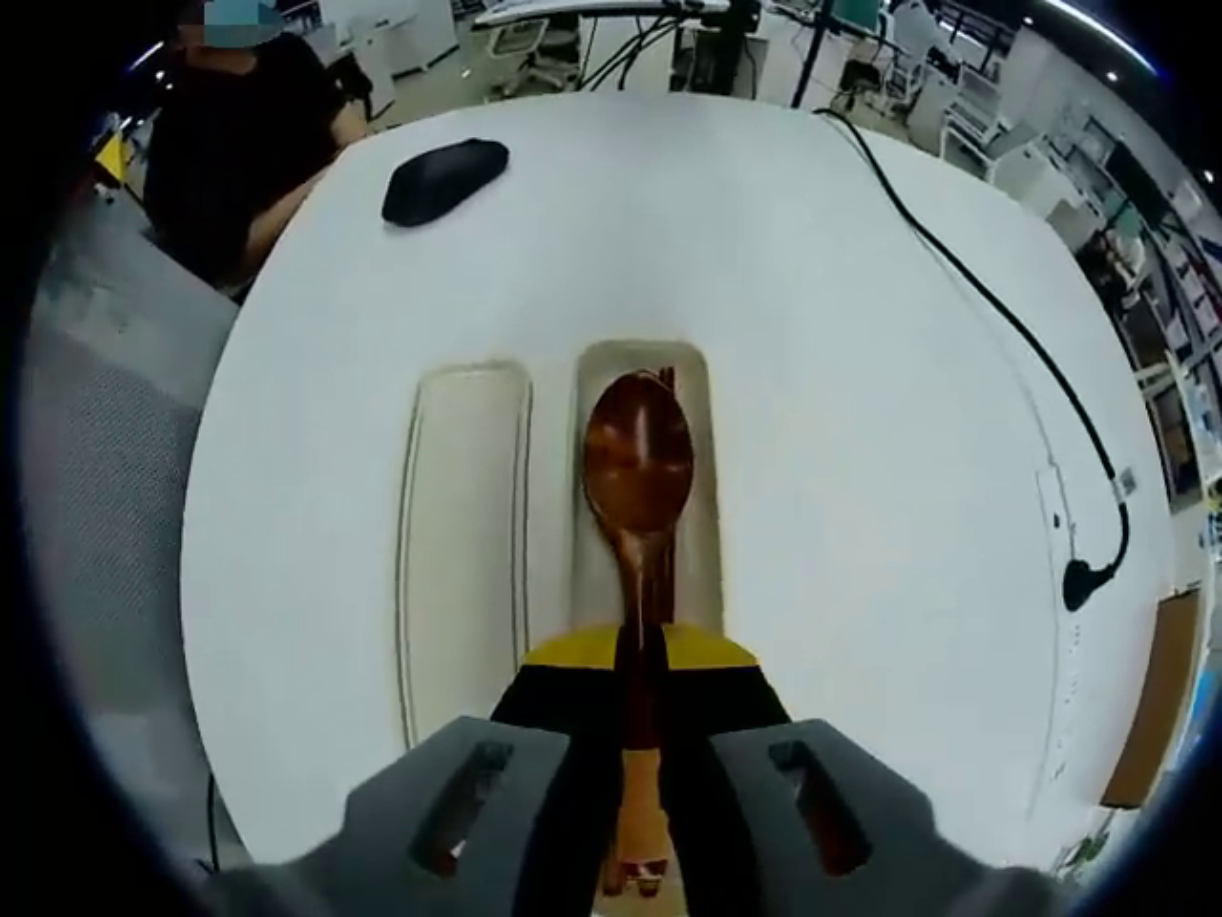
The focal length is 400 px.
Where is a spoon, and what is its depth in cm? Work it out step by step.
Position in the image: (638, 463)
Edge pixels: (592, 508), (682, 508)
Size in pixels = 682 - 592 = 90 px
Physical size ~ 2.9 cm
Distance from the camera = focal length * physical size / size in pixels = 400 * 2.9 / 90 = 12.9 cm
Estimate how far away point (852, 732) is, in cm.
12.0
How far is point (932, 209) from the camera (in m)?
0.270
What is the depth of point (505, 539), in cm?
14.6
